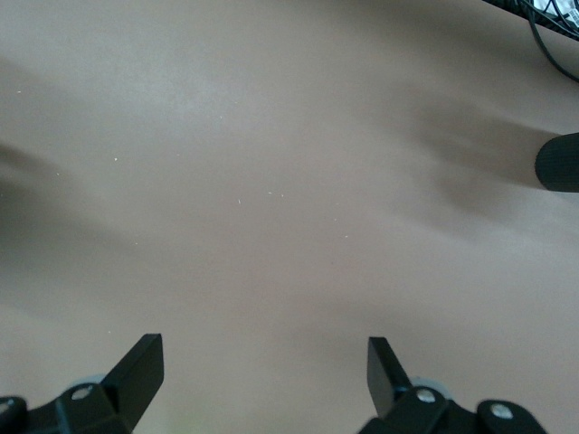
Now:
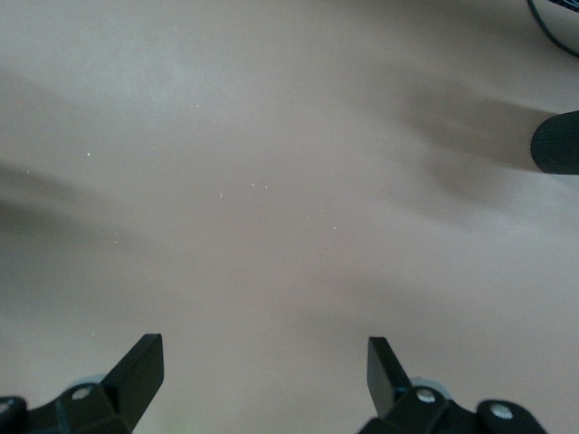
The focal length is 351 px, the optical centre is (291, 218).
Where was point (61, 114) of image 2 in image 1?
[93, 120]
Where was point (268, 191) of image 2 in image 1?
[283, 199]
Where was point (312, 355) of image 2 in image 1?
[320, 360]
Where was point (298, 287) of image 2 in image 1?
[309, 292]
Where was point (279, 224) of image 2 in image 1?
[292, 231]
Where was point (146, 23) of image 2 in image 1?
[176, 40]
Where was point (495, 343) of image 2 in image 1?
[499, 354]
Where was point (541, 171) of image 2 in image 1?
[545, 188]
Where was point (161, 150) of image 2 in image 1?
[184, 157]
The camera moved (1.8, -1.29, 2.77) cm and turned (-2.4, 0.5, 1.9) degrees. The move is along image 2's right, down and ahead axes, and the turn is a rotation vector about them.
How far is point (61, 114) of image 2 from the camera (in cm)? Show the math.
In image 1: (93, 120)
Lens distortion: small
Without the rotation = (93, 120) rotated by (2.4, -0.5, -1.9) degrees = (83, 110)
Parallax in x = 83 - 61 = 22 px
Pixels from centre = 83 - 291 = -208 px
Depth = (focal length × move right - pixels from centre × move ahead) / parallax = (351 × 1.8 - (-208) × 2.77) / 22 = (631.8 - (-576.16)) / 22 = 1207.96 / 22 = 54.9 cm
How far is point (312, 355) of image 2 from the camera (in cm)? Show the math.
In image 1: (320, 360)
Lens distortion: small
Without the rotation = (320, 360) rotated by (2.4, -0.5, -1.9) degrees = (321, 342)
Parallax in y = 342 - 355 = -13 px
Pixels from centre = 342 - 218 = 124 px
Depth = (focal length × move down - pixels from centre × move ahead) / parallax = (351 × (-1.29) - 124 × 2.77) / (-13) = (-452.79 - 343.48) / (-13) = -796.27 / (-13) = 61.3 cm
